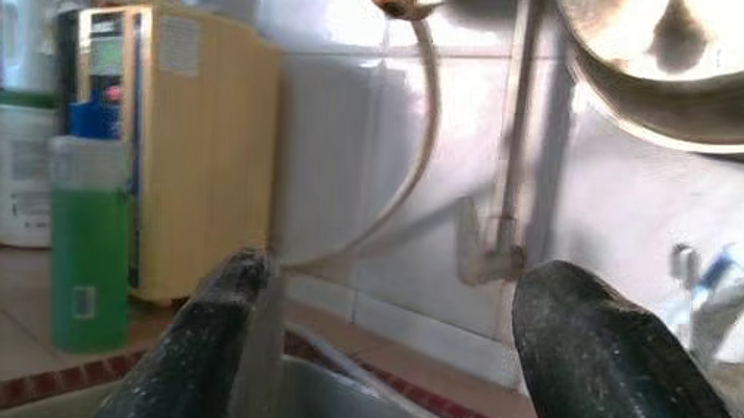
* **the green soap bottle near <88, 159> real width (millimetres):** 55
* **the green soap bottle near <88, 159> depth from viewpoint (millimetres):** 454
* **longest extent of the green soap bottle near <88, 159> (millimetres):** 199
